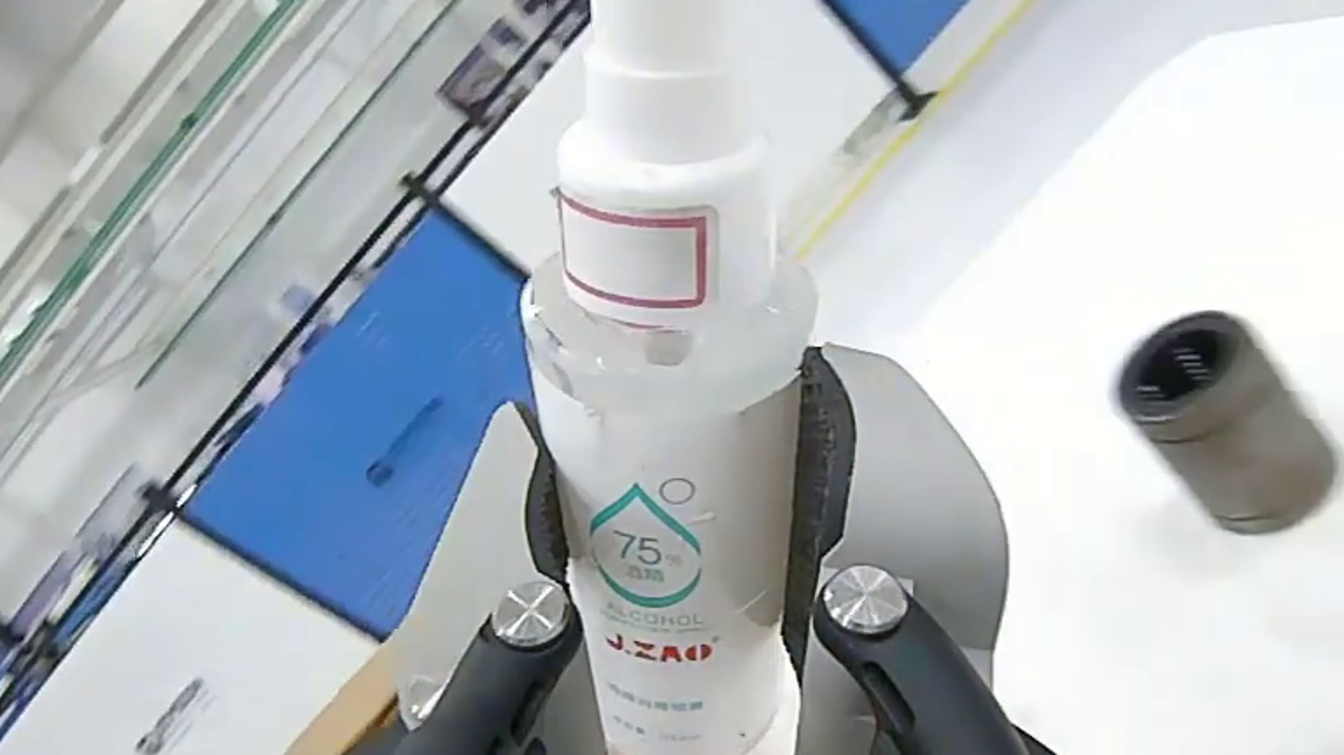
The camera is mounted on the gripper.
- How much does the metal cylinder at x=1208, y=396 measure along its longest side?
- around 8.5 cm
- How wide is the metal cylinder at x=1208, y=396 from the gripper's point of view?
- around 4.9 cm
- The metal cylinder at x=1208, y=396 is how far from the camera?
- around 27.6 cm
